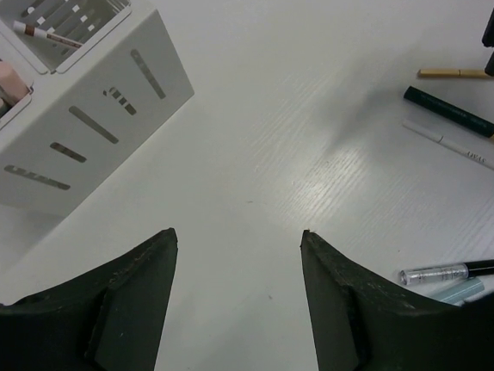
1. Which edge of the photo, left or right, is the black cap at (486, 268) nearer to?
right
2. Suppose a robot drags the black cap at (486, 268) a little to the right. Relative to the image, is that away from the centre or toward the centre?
away from the centre
